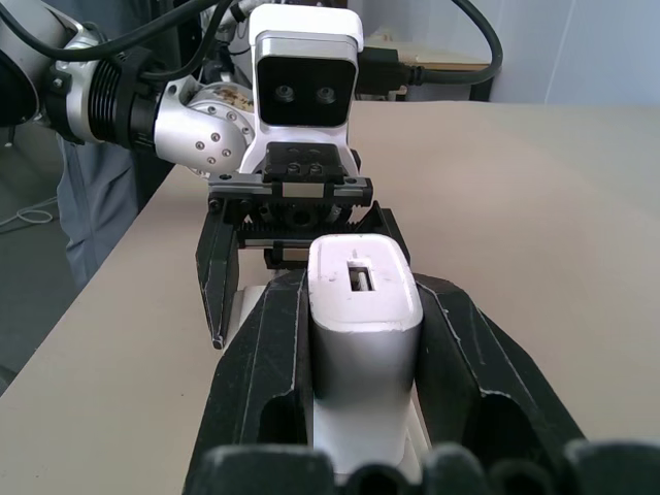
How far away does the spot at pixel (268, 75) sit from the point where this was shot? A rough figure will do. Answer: About 162 millimetres
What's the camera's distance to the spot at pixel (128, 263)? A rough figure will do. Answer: About 250 millimetres
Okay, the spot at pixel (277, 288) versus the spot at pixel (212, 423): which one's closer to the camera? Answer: The spot at pixel (212, 423)
